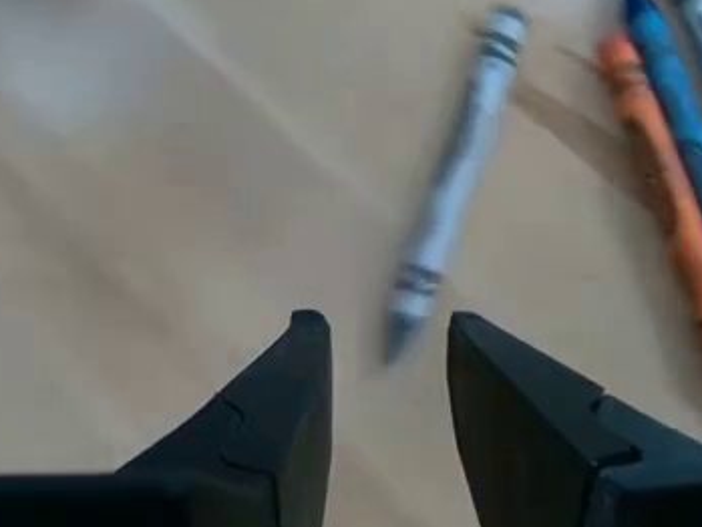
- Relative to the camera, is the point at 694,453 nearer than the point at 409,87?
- yes
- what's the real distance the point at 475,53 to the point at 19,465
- 6.5 inches
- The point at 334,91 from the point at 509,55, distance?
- 1.8 inches
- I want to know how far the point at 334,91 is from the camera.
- 6.8 inches
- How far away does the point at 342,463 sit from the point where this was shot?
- 6.3 inches
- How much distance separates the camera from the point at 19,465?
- 7.0 inches
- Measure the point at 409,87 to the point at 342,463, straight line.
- 3.8 inches
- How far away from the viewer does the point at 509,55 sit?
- 6.4 inches
